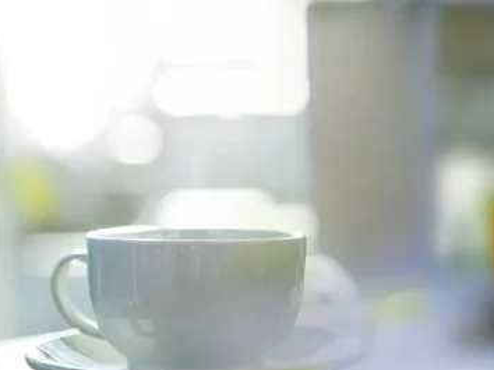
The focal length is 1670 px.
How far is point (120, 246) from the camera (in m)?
0.774
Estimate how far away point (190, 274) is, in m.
0.774
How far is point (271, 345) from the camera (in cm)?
79.6
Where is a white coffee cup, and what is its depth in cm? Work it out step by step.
Position in the image: (189, 293)
Endpoints: (52, 291), (300, 296)
Size in pixels = sqrt((300 - 52)**2 + (296 - 291)**2) = 248 px
Physical size ~ 11.6 cm
Depth = focal length * physical size / size in pixels = 1670 * 11.6 / 248 = 78.1 cm
